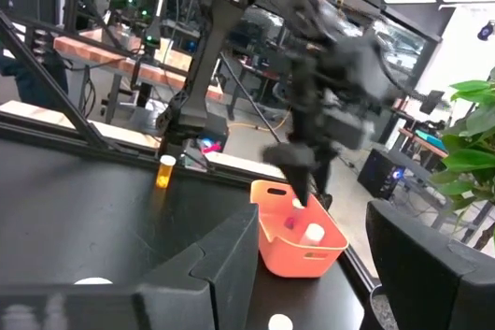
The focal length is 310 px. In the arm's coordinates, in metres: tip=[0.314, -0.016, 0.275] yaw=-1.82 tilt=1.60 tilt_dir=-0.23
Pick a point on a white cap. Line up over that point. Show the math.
White cap: pixel (280, 322)
Going straight down, the gripper lands: below the picture
Gap right in the picture ≈ 0.065 m
Gap up in the picture ≈ 0.171 m
Picture right, in the arm's axes = (cos(yaw), sin(yaw)) = (cos(-1.82), sin(-1.82)) = (-0.247, -0.969)
Picture up, in the arm's axes = (-sin(yaw), cos(yaw)) = (0.969, -0.247)
Move = gap right * picture right + gap up * picture up = 0.065 * (-0.247, -0.969) + 0.171 * (0.969, -0.247) = (0.150, -0.105) m
Target = tip + move = (0.314, -0.016) + (0.150, -0.105) = (0.464, -0.121) m
Length of the move = sqrt(0.150^2 + (-0.105)^2) = 0.183 m
Lined up before the move (within 0.02 m)? 0.183 >= 0.02, so no
